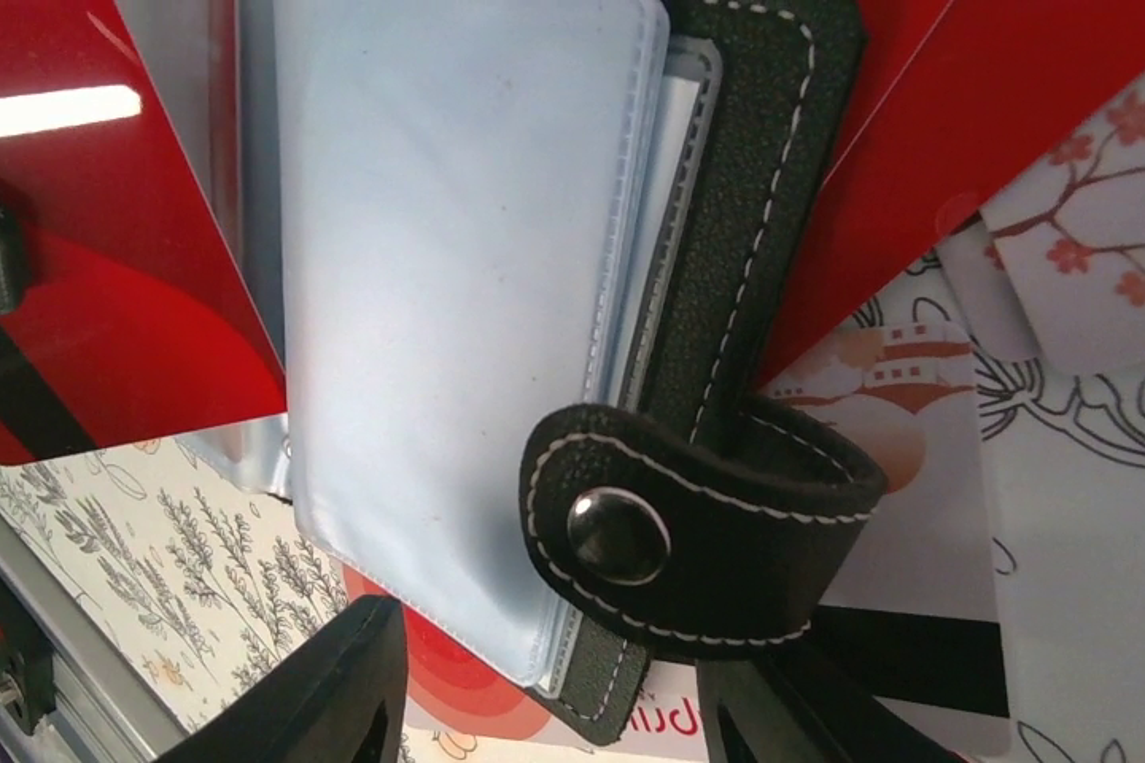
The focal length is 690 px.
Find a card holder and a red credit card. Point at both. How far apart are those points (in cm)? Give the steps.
Card holder: at (466, 107), depth: about 7.8 cm
Red credit card: at (1018, 67), depth: about 5.9 cm
Gap in the image plane: about 5.1 cm
Depth gap = 7.8 - 5.9 = 1.9 cm
Total distance = sqrt(gap in the image plane^2 + depth gap^2) = sqrt(5.1^2 + 1.9^2) = 5.4 cm
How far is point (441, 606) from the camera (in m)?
0.112
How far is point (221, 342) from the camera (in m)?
0.112
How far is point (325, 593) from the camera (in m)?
0.154
